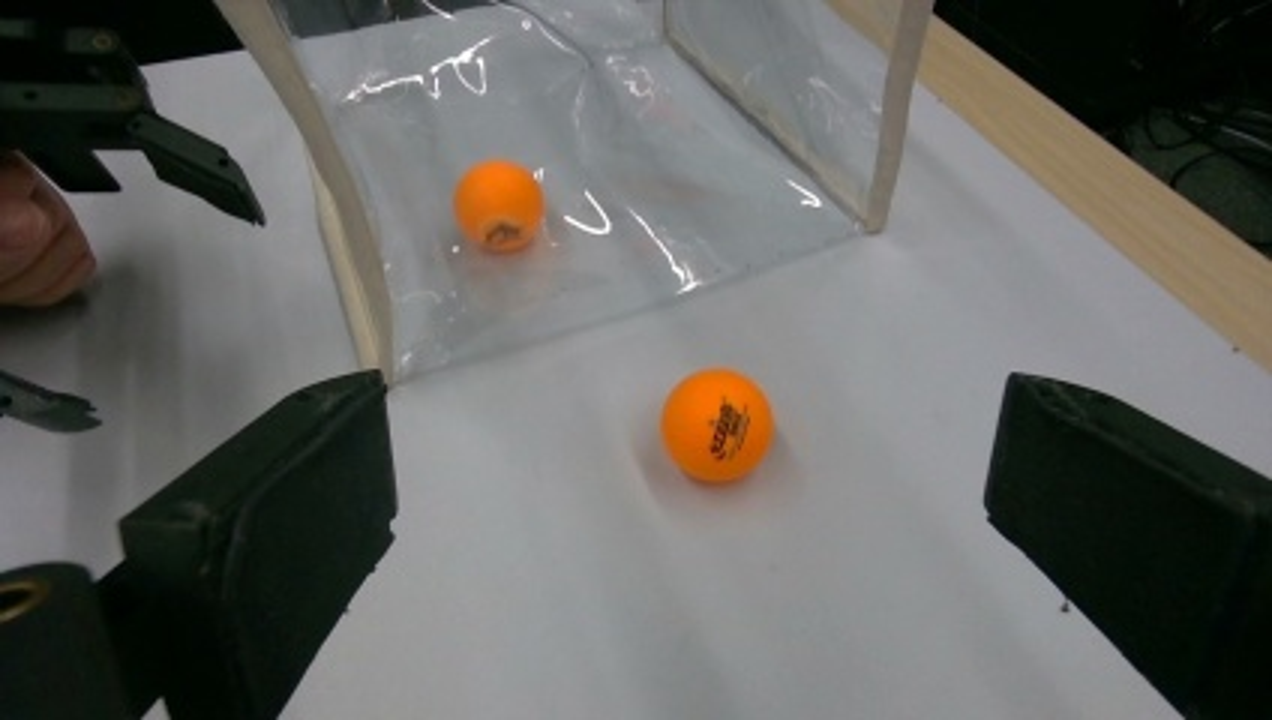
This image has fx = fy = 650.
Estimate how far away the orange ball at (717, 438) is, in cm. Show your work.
Real size ≈ 3.8 cm
Endpoints: (717, 370), (717, 481)
Size in the image = 481 − 370 = 111 px
Distance from the camera = focal length × real size ÷ size in the image = 650 × 3.8 ÷ 111 = 22.3 cm
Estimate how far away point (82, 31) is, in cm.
20.2
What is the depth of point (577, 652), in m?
0.207
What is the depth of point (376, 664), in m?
0.204
